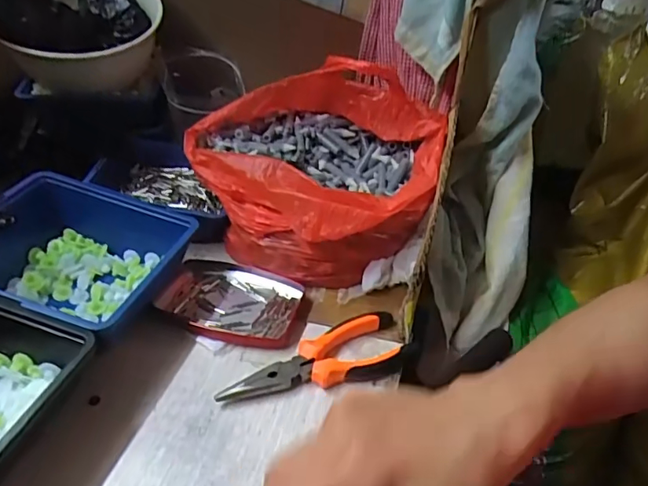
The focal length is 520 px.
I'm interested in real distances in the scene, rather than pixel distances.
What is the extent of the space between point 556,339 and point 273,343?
218mm

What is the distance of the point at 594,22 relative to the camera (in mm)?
601

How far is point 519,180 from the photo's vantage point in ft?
1.758

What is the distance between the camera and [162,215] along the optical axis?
0.473 metres

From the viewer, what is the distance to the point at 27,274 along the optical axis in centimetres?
45.5

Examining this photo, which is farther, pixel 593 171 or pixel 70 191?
pixel 593 171

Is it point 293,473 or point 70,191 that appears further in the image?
point 70,191

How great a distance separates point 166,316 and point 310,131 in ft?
0.866

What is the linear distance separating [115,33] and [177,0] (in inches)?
3.06

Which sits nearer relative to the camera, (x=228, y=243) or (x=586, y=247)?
(x=228, y=243)

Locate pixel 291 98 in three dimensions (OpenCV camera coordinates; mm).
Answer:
(-36, -161, 576)

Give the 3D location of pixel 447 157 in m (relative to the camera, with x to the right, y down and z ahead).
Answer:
(0.117, -0.081, 0.488)

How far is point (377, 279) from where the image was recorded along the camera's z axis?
479 millimetres

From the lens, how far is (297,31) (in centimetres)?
59.4

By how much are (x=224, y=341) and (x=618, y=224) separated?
1.622ft

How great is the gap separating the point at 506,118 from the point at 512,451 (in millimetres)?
363

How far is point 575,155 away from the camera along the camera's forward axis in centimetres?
78.0

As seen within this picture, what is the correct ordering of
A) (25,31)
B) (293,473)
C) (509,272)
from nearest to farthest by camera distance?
(293,473) < (25,31) < (509,272)

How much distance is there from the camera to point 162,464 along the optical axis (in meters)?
0.349

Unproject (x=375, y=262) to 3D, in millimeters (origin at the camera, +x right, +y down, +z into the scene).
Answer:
(49, 19, 489)

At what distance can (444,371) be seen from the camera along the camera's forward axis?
53.9 centimetres

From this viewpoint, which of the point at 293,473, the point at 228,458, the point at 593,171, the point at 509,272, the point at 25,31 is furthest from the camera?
the point at 593,171

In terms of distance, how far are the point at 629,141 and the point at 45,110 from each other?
66.0 centimetres
